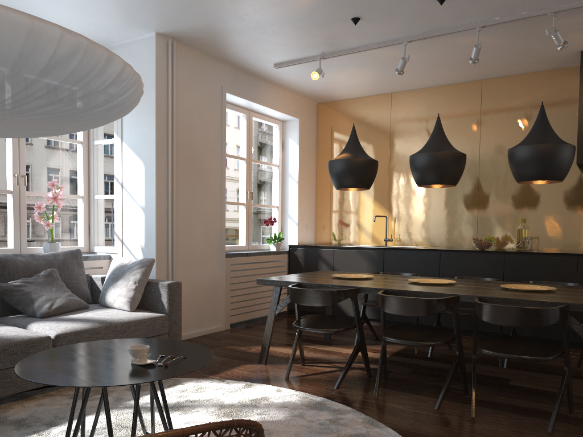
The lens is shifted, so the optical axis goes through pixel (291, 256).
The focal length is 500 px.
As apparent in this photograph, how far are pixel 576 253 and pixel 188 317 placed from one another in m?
3.67

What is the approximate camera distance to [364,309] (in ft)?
15.6

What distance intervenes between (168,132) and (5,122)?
2.84 metres

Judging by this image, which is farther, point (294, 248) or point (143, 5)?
point (294, 248)

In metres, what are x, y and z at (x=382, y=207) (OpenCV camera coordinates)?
(1.15, -0.62, 6.36)

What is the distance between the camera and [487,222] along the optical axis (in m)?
5.68

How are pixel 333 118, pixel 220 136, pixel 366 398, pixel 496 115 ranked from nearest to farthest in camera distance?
pixel 366 398, pixel 220 136, pixel 496 115, pixel 333 118

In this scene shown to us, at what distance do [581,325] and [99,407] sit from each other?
264 cm

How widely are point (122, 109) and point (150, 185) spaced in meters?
2.61

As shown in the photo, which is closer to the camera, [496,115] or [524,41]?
[524,41]

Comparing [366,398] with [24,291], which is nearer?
[366,398]

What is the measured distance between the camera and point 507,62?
200 inches

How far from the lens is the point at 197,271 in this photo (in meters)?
4.98

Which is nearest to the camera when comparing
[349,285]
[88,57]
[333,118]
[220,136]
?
[88,57]

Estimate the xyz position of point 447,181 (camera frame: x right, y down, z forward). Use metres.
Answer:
(1.13, -0.54, 3.64)

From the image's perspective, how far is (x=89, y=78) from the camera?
1618 mm

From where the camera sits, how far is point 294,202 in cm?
651

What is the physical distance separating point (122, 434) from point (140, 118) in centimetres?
299

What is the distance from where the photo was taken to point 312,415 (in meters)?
2.87

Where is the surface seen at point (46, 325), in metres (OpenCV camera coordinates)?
(-1.60, 0.45, 3.29)

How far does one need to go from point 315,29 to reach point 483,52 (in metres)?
1.70

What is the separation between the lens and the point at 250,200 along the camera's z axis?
6041 mm

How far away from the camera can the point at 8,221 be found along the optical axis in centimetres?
3045
